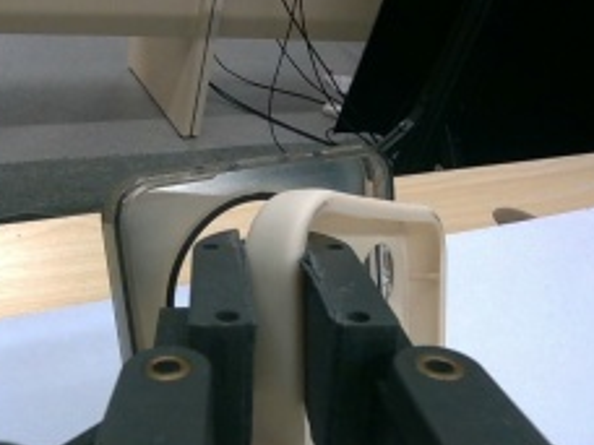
<question>Can you measure pixel x=324, y=415 to pixel x=131, y=305 in centimetres? Just the number.</question>
<answer>4.0</answer>
<question>Can you tell how far pixel x=19, y=152 is from the camera in centimetres? Just the number.</question>
<answer>150.8</answer>
<question>How much deeper does pixel x=9, y=204 sit in the image than pixel x=324, y=415 in centimetres? Just the number.</question>
<answer>124.4</answer>
